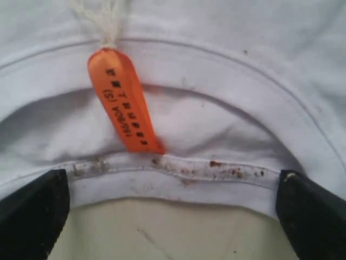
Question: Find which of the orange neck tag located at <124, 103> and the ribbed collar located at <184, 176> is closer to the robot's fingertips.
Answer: the ribbed collar

